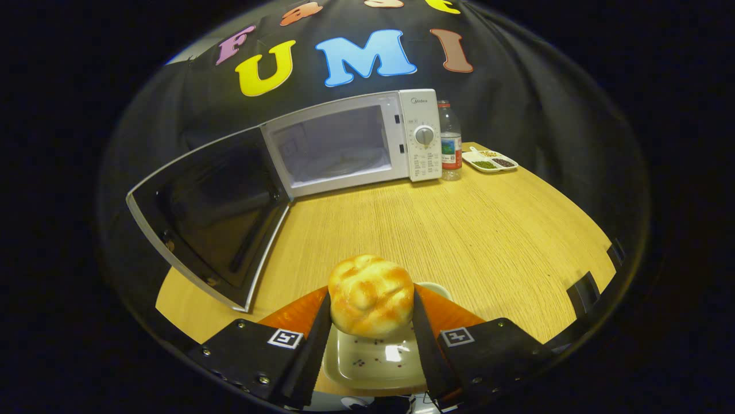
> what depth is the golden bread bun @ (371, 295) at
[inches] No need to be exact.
4 inches
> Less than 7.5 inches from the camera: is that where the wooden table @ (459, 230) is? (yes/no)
no
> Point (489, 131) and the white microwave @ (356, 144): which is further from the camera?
point (489, 131)
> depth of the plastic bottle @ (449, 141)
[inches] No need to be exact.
14 inches
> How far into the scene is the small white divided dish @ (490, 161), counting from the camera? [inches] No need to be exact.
17 inches
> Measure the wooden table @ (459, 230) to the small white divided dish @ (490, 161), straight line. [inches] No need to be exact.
13 inches
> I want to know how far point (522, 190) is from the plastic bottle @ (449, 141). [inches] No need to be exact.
8 inches
